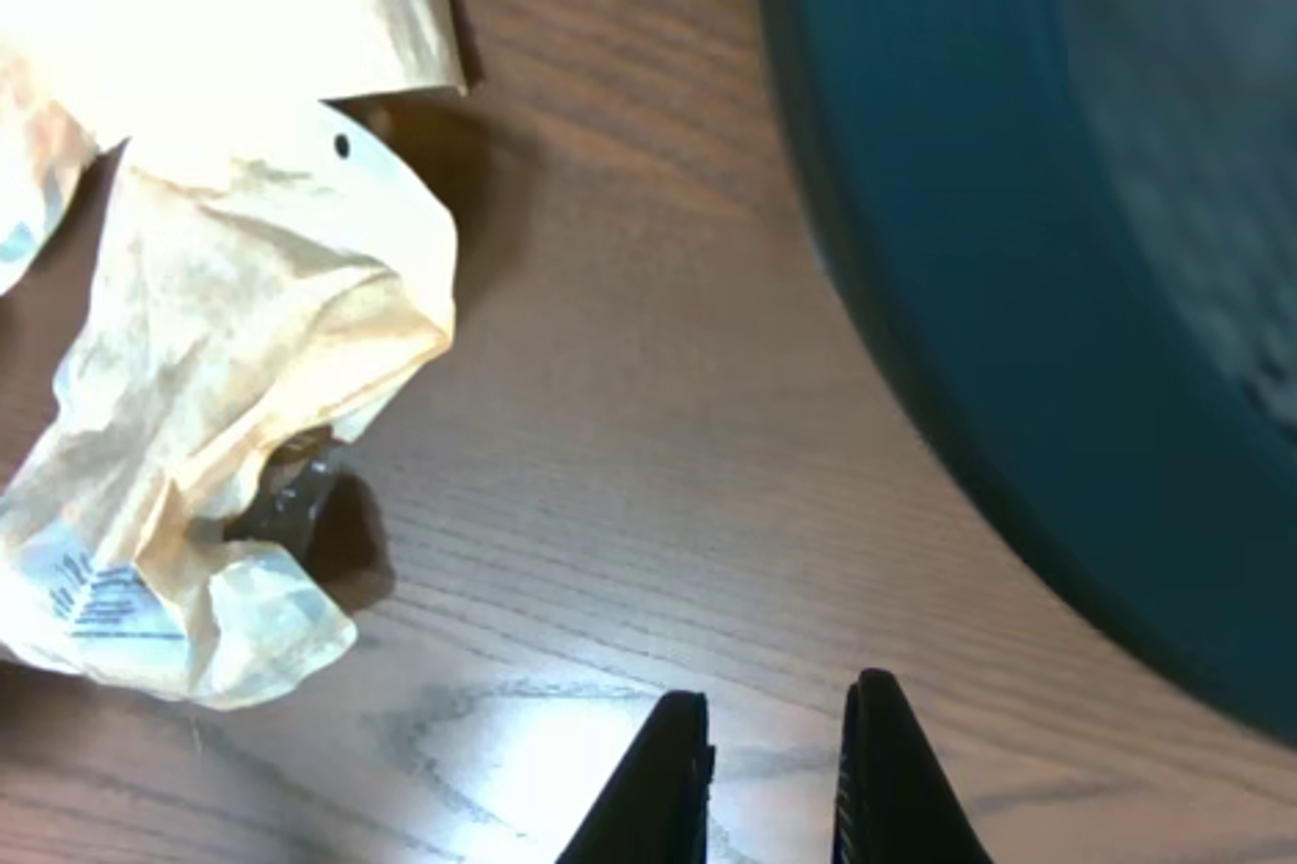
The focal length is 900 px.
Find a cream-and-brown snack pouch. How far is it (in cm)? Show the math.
Pixel: (269, 293)
Edges: (131, 684), (321, 105)
Span in pixels = sqrt((321 - 131)^2 + (684 - 105)^2) = 609 px
Actual span: about 19.2 cm
Distance = focal length * actual span / span in pixels = 900 * 19.2 / 609 = 28.4 cm
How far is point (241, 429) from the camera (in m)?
0.270
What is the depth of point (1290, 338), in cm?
32.2
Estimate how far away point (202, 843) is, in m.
0.333
